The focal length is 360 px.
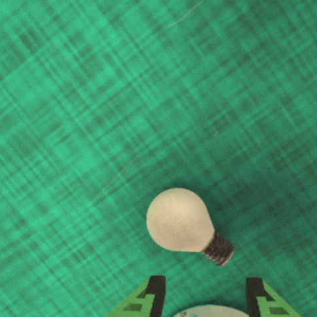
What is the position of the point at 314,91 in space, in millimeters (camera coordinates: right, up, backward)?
(78, 33, -174)

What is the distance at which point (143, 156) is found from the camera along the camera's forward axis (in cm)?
19.5

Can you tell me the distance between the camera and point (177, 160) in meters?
0.192

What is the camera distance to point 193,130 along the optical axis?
7.38 inches

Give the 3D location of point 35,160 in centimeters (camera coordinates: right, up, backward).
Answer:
(-6.6, -0.1, -20.5)

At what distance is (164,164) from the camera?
0.636ft

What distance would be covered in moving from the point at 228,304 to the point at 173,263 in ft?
0.130

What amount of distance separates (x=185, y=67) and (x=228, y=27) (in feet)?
0.093

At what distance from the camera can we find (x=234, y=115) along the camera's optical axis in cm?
18.3

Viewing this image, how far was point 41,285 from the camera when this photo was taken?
22.1 cm

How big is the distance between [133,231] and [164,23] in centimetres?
11.1

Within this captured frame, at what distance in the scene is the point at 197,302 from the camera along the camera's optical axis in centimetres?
20.8

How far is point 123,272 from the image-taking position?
8.31 inches

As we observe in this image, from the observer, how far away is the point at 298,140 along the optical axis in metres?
0.180

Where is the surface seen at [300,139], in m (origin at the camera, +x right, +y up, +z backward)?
(0.073, 0.010, -0.180)
